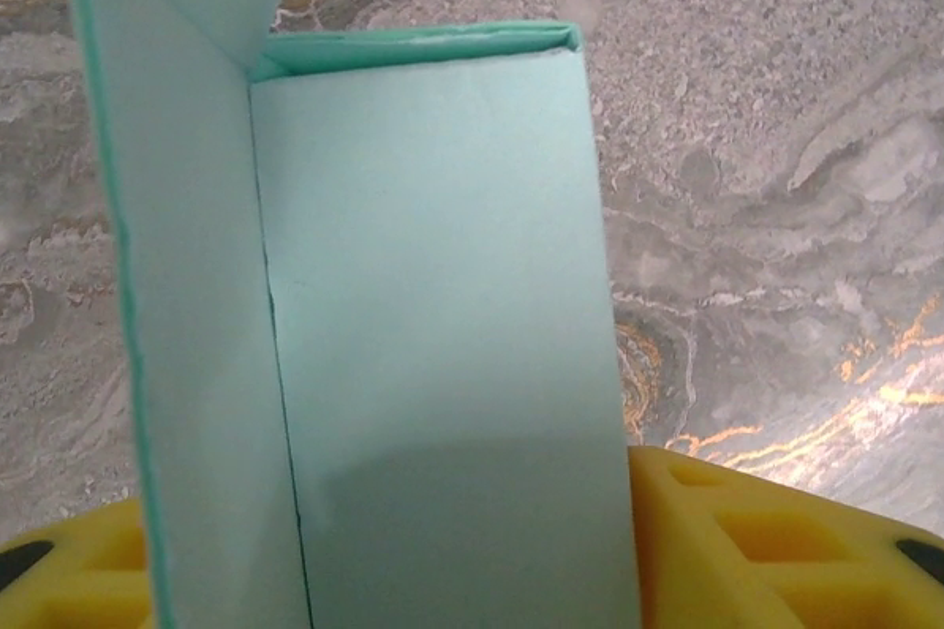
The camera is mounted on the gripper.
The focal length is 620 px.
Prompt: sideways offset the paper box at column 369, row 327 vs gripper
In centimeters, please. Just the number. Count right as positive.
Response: -1.2

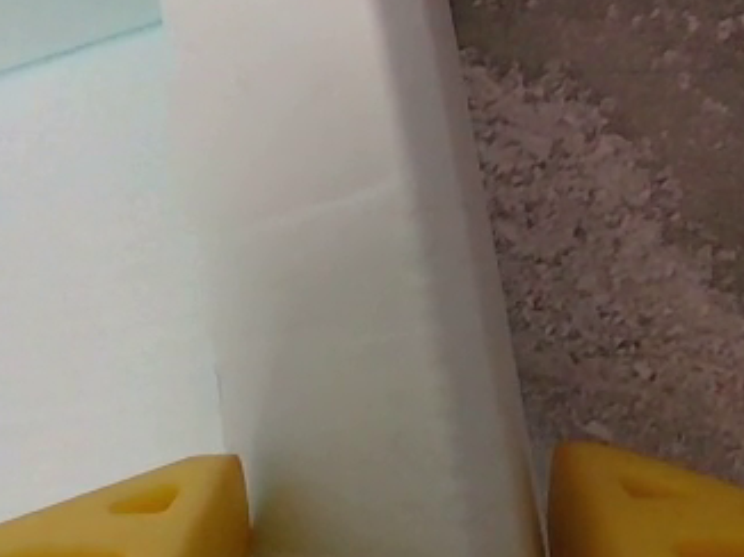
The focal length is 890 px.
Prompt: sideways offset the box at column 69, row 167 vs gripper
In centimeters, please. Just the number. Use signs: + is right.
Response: -5.0

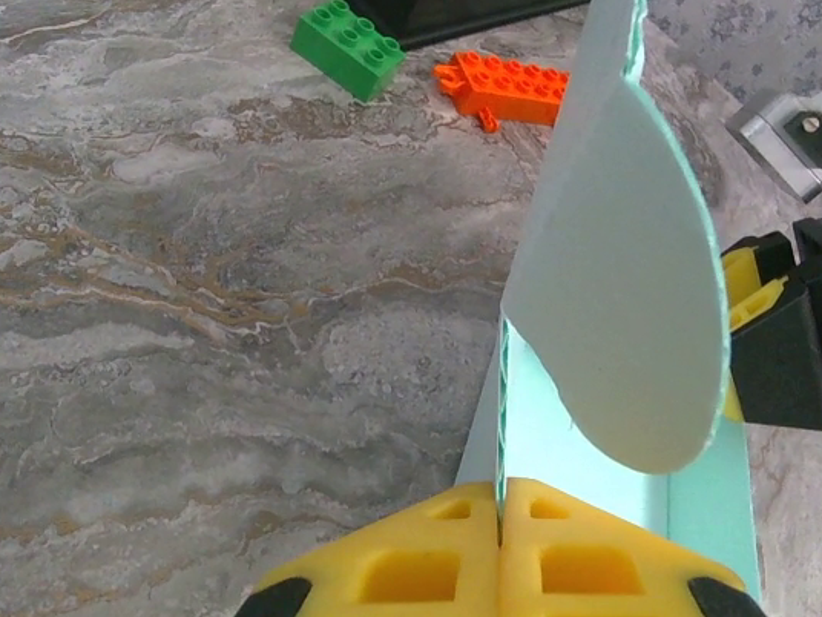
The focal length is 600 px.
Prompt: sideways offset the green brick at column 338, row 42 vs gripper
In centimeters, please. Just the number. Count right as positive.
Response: -7.9

